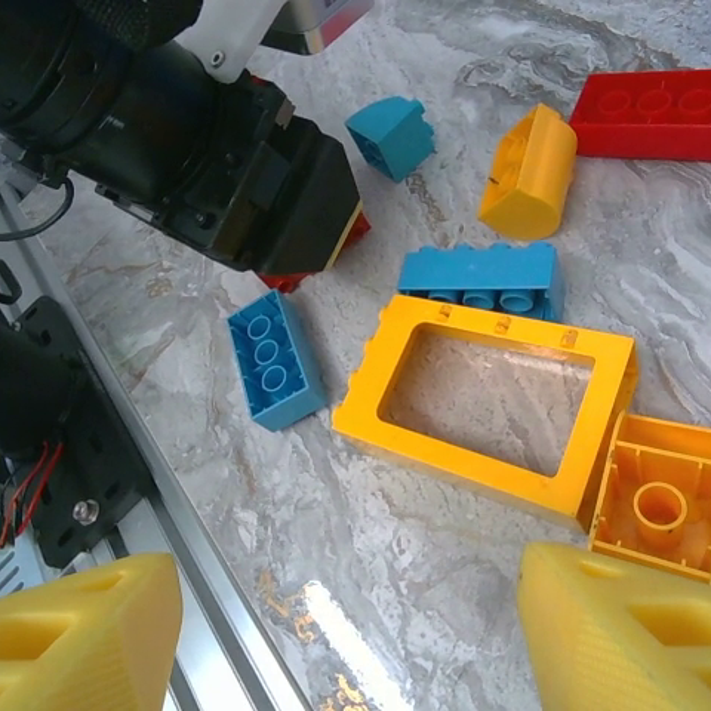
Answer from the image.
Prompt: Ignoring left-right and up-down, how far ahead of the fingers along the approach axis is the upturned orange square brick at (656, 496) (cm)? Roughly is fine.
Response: 6 centimetres

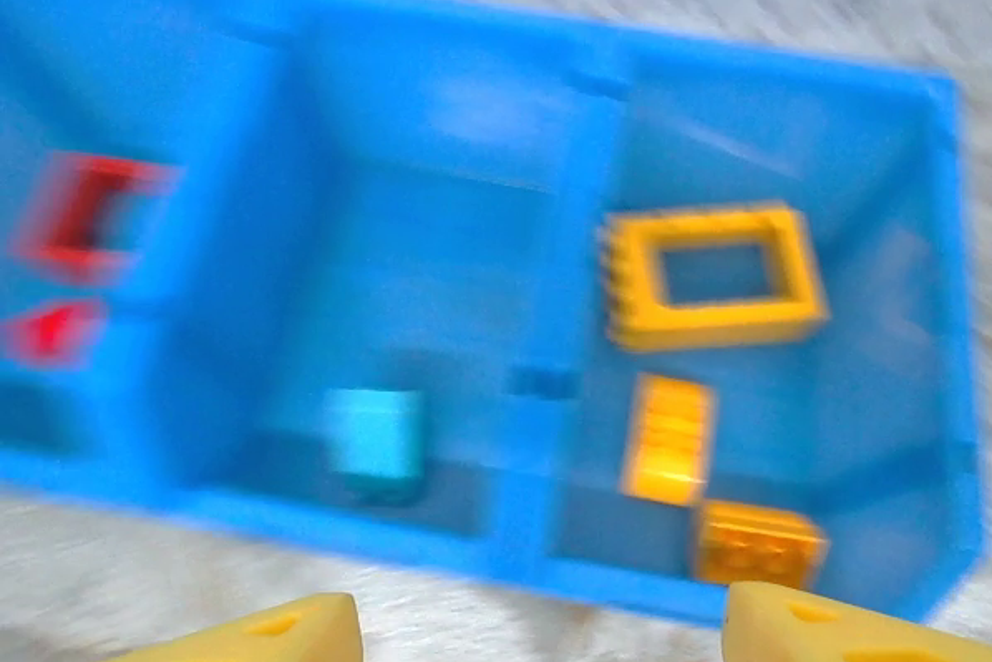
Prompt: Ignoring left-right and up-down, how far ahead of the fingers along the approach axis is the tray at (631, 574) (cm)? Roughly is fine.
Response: 13 centimetres

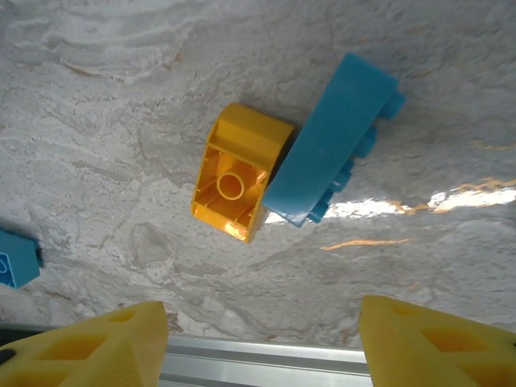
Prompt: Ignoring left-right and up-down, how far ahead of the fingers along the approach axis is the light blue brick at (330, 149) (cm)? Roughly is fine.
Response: 4 centimetres

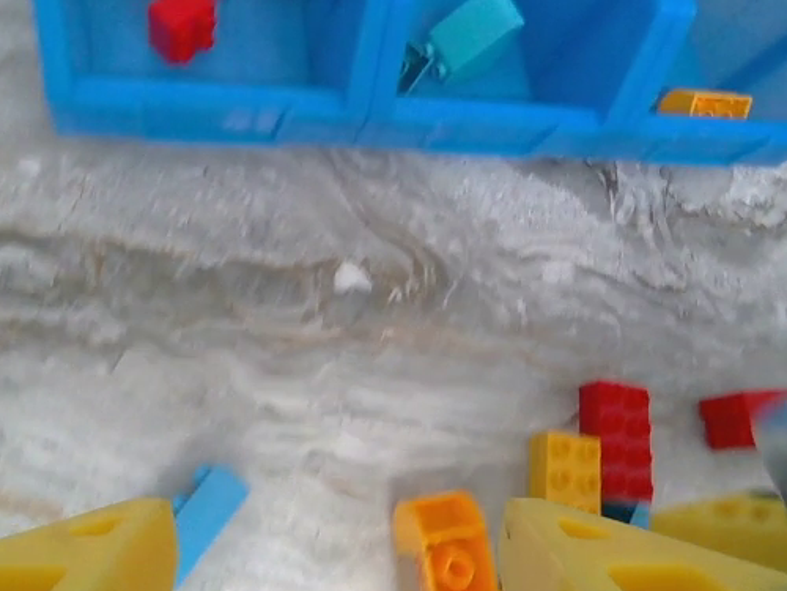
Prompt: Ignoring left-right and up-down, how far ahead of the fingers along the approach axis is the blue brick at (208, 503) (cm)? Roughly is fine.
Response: 13 centimetres

